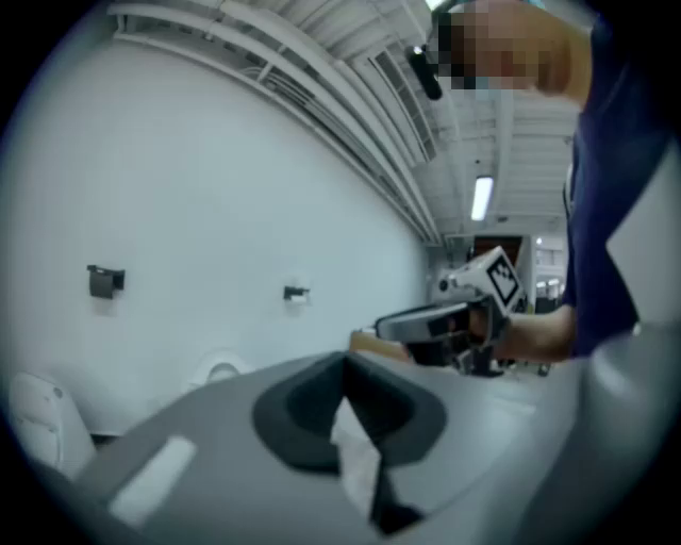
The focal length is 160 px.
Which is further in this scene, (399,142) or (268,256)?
(399,142)

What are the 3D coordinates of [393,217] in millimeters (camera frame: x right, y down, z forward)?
(853, -868, 2456)

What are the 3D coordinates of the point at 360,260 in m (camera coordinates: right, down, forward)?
(0.220, -0.123, 1.763)

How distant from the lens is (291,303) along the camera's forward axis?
1120 mm

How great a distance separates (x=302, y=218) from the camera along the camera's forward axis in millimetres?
1183

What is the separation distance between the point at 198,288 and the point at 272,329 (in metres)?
0.530

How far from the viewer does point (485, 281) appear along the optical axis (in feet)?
0.463

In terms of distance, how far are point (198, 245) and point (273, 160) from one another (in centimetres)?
77.1

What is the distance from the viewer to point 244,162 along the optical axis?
0.816 metres

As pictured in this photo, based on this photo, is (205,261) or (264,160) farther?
(264,160)

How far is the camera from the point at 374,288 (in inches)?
78.89

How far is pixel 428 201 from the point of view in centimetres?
265.2

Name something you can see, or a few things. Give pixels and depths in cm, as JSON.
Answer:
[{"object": "toilet seat", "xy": [220, 372], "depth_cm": 52.5}]

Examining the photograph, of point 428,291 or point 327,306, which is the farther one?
point 428,291

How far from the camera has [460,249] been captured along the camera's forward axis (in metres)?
4.118

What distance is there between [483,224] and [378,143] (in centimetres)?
311.7

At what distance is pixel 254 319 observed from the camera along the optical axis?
0.917m

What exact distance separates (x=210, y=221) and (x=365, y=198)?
1649 mm
